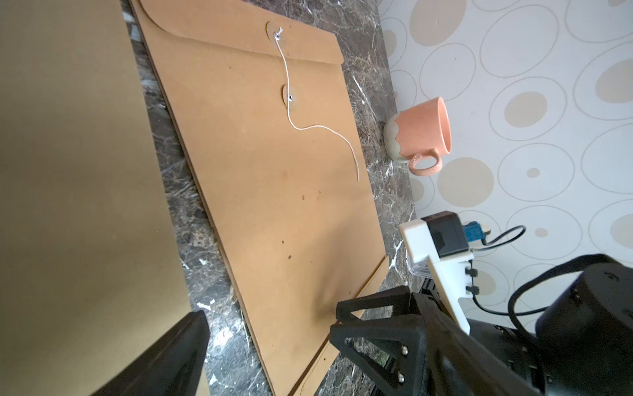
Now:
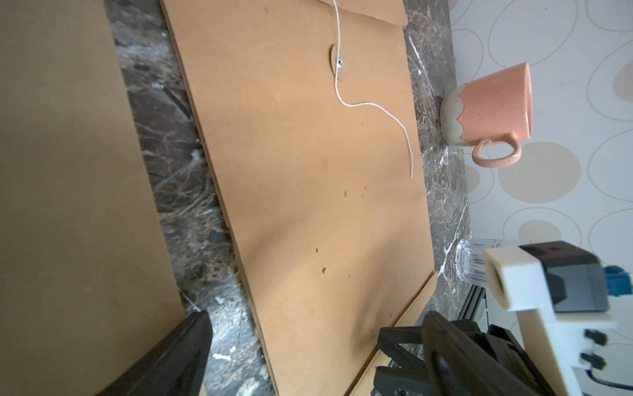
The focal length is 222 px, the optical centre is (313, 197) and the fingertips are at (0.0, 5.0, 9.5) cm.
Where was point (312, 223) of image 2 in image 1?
[277, 221]
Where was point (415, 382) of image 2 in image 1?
[357, 329]
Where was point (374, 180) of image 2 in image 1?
[327, 185]
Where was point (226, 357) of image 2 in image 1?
[207, 307]
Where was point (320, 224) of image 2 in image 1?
[284, 220]
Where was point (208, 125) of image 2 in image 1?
[193, 154]
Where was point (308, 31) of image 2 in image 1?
[263, 77]
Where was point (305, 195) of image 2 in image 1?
[269, 197]
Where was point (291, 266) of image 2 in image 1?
[262, 254]
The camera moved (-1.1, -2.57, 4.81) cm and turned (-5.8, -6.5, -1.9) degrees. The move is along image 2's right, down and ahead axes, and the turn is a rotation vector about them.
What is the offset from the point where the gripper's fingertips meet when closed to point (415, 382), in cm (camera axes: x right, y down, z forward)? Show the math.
Match in image 1: (357, 329)
Lens distortion: small
Corrected for the turn = (357, 329) rotated by (5.8, 6.5, 1.9) degrees = (377, 305)
Shift in y = 305 - 382 = -77 px
Pixels from centre = 305 - 197 = 108 px
Depth = (focal length * move down - pixels from centre * move ahead) / shift = (222 * (-2.57) - 108 * 4.81) / (-77) = (-570.54 - 519.48) / (-77) = -1090.02 / (-77) = 14.2 cm
Right of the camera ≈ 6.5 cm
Down from the camera ≈ 11.1 cm
From the fingertips = (right, down, depth) - fingertips = (6.5, 11.1, 14.2) - (0.0, 5.0, 9.5) = (6.5, 6.1, 4.7) cm
Would closing now pinch that exact spot? no
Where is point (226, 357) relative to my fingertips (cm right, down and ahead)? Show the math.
Match in image 1: (207, 307)
Lens distortion: small
Corrected for the turn = (207, 307) rotated by (5.8, 6.5, 1.9) degrees = (237, 273)
Shift in y = 273 - 357 = -84 px
Pixels from centre = 273 - 197 = 76 px
Depth = (focal length * move down - pixels from centre * move ahead) / shift = (222 * (-2.57) - 76 * 4.81) / (-84) = (-570.54 - 365.56) / (-84) = -936.1 / (-84) = 11.1 cm
Right of the camera ≈ -4.4 cm
Down from the camera ≈ 7.5 cm
From the fingertips = (right, down, depth) - fingertips = (-4.4, 7.5, 11.1) - (0.0, 5.0, 9.5) = (-4.4, 2.5, 1.6) cm
Would closing now pinch that exact spot? no
